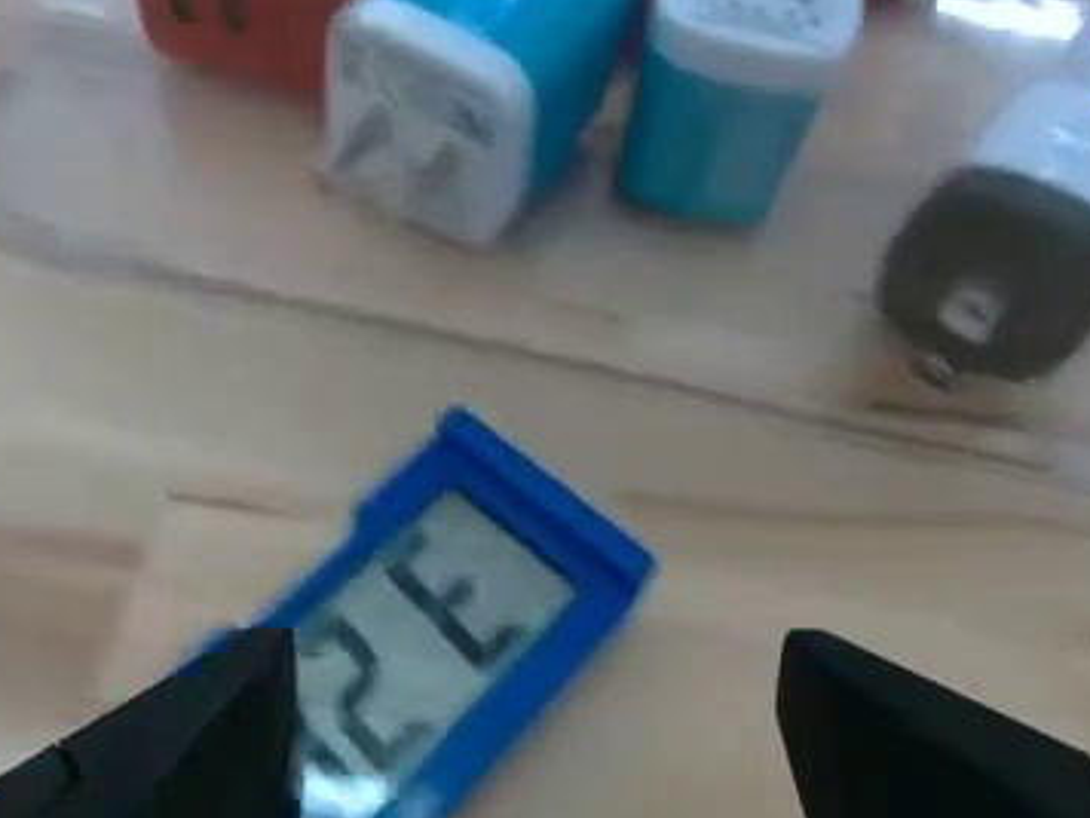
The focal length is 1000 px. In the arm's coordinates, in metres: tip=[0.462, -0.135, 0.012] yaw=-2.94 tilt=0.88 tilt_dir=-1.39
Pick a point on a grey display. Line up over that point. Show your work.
Grey display: pixel (445, 654)
Where the gripper would land: (536, 700)
Gap right in the image ≈ -0.011 m
Gap up in the image ≈ 0.005 m
Image right, in the arm's axes = (cos(yaw), sin(yaw)) = (cos(-2.94), sin(-2.94)) = (-0.980, -0.200)
Image up, in the arm's axes = (-sin(yaw), cos(yaw)) = (0.200, -0.980)
Move = gap right * image right + gap up * image up = -0.011 * (-0.980, -0.200) + 0.005 * (0.200, -0.980) = (0.012, -0.003) m
Target = tip + move = (0.462, -0.135) + (0.012, -0.003) = (0.474, -0.138) m
Length of the move = sqrt(0.012^2 + (-0.003)^2) = 0.012 m
Lined up before the move (within 0.02 m)? 0.012 < 0.02, so yes
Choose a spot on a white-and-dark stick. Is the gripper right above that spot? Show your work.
White-and-dark stick: pixel (1014, 219)
Where the gripper would land: (536, 700)
Gap right in the image ≈ 0.066 m
Gap up in the image ≈ 0.062 m
Image right, in the arm's axes = (cos(yaw), sin(yaw)) = (cos(-2.94), sin(-2.94)) = (-0.980, -0.200)
Image up, in the arm's axes = (-sin(yaw), cos(yaw)) = (0.200, -0.980)
Move = gap right * image right + gap up * image up = 0.066 * (-0.980, -0.200) + 0.062 * (0.200, -0.980) = (-0.052, -0.074) m
Target = tip + move = (0.462, -0.135) + (-0.052, -0.074) = (0.410, -0.209) m
Length of the move = sqrt((-0.052)^2 + (-0.074)^2) = 0.090 m
Lined up (within 0.02 m)? 0.090 >= 0.02, so no
